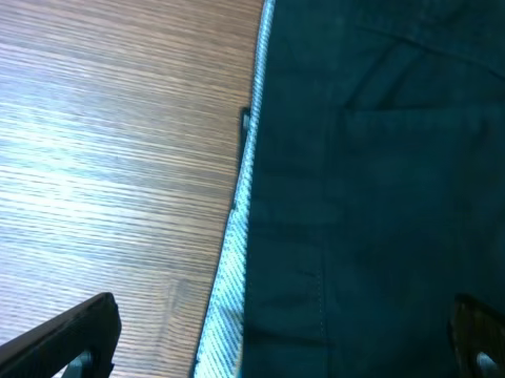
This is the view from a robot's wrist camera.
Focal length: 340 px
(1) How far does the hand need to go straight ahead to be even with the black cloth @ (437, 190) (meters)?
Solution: Something like 0.122 meters.
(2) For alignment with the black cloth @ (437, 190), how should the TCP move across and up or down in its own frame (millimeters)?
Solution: Go 95 millimeters right and 22 millimeters down.
